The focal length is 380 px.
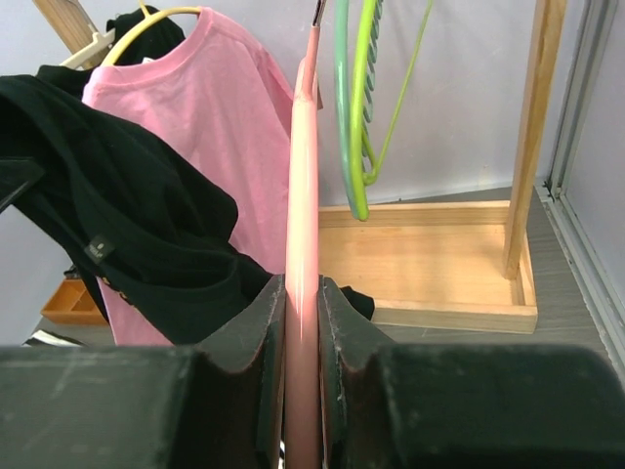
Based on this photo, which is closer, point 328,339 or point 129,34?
point 328,339

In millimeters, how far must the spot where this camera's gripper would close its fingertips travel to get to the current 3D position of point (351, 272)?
591

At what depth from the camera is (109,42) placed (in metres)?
0.477

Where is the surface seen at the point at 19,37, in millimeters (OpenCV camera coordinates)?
(-524, -365, 690)

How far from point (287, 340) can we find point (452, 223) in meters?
0.684

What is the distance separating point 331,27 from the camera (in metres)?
0.623

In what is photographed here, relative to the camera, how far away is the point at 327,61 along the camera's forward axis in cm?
66.4

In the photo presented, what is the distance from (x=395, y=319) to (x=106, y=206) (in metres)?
0.484

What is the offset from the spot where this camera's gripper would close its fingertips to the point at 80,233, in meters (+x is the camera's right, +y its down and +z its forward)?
(-0.161, -0.022, 0.125)

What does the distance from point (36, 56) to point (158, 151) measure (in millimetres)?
627

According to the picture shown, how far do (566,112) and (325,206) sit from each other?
1.541ft

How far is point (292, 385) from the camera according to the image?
10.9 cm

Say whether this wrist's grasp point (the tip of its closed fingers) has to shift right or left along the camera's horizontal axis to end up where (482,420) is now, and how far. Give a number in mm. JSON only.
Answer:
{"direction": "right", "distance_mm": 16}

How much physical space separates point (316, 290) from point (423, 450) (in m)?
0.097

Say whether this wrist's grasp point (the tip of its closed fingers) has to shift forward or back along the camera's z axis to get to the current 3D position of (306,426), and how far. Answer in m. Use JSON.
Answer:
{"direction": "back", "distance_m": 0.045}

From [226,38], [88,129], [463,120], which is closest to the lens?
[88,129]

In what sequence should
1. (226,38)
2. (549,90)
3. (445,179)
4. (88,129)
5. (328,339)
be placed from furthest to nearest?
(445,179)
(226,38)
(549,90)
(88,129)
(328,339)

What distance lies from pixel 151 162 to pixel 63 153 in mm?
58

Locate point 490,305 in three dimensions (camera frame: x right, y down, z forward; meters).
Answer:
(0.268, 0.097, 0.558)

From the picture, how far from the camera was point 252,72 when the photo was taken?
0.595 meters

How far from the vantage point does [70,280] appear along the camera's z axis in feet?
2.928

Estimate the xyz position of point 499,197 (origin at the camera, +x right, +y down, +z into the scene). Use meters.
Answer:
(0.392, -0.084, 0.778)

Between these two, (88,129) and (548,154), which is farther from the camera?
(548,154)

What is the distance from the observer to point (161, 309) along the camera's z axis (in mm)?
292

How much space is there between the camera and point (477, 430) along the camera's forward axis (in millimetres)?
30

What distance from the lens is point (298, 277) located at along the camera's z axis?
0.124 metres

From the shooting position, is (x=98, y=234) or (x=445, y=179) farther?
(x=445, y=179)
